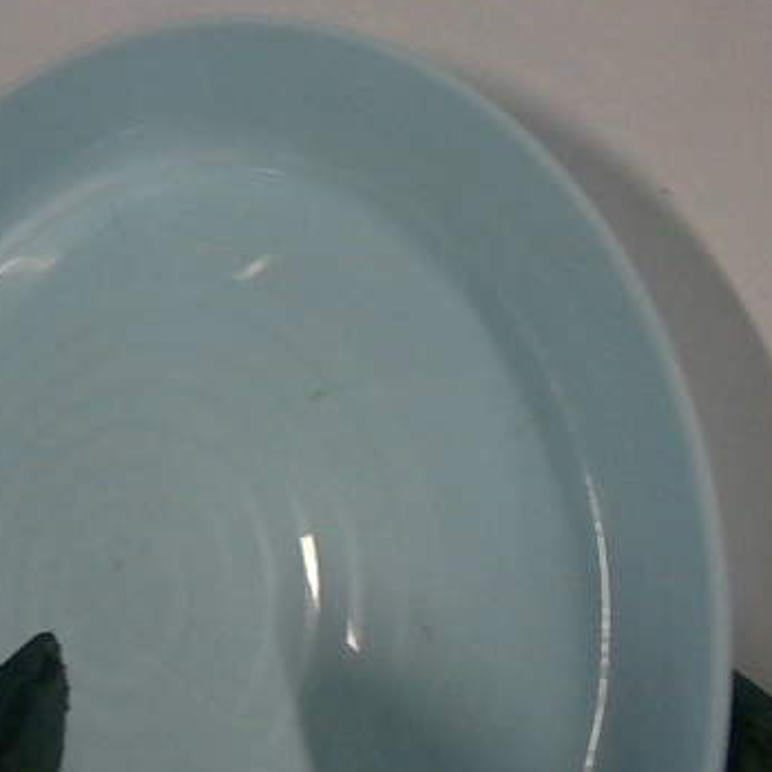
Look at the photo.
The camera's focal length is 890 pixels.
### Tell me the sideways offset of the blue tray located at 204,494 relative to the end effector. Measure in inches.
Just about 0.9 inches left.

### In the approach direction, what's the distance between the fingertips and the blue tray located at 204,494? Measure in inches.
Roughly 1.7 inches.

